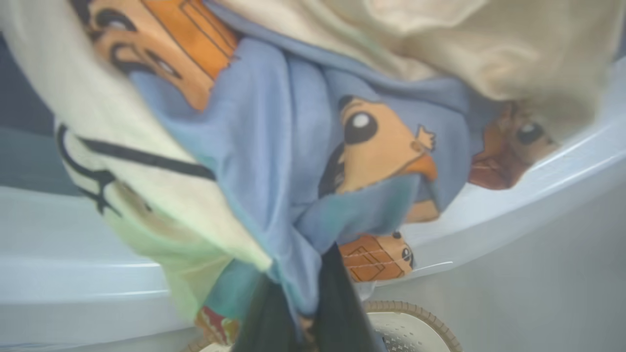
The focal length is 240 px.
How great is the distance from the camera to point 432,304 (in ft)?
1.149

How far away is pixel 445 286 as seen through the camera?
0.370 metres

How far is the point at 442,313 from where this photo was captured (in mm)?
344
